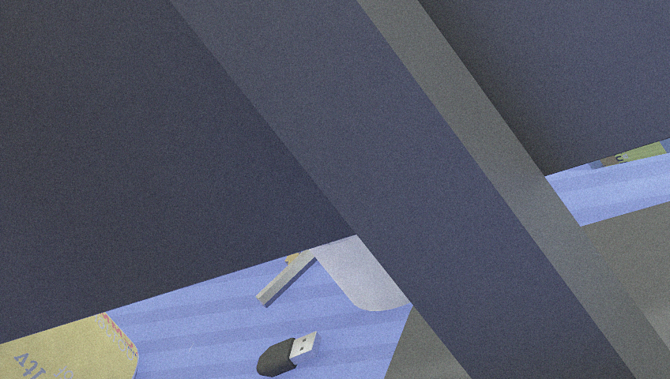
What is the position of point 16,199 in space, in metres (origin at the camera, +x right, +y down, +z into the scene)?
(-0.116, 0.004, 0.666)

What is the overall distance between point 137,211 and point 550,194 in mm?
157

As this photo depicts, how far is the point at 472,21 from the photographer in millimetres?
544

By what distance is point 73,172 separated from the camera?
64.6 centimetres

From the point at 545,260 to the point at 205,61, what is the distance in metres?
0.127

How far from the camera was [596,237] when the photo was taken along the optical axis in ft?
2.285

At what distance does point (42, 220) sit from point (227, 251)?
73 millimetres

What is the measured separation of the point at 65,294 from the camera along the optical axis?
69.5 cm

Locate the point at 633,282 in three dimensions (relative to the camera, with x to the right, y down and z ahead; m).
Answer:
(0.108, 0.034, 0.661)

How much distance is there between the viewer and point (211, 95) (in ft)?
1.965

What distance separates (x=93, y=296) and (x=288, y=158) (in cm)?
12.4

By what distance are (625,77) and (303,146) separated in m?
0.101

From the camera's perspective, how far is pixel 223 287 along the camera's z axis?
0.873 m

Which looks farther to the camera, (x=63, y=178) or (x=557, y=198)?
(x=63, y=178)

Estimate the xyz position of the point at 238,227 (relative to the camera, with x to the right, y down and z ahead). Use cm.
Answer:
(-3.4, 1.3, 63.9)

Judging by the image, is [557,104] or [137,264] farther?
[137,264]

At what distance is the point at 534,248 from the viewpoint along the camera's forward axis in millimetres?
562

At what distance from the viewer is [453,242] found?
1.875 ft

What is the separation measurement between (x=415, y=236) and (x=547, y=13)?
0.285 feet

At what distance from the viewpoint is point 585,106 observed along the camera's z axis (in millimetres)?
553

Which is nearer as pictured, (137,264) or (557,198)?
(557,198)
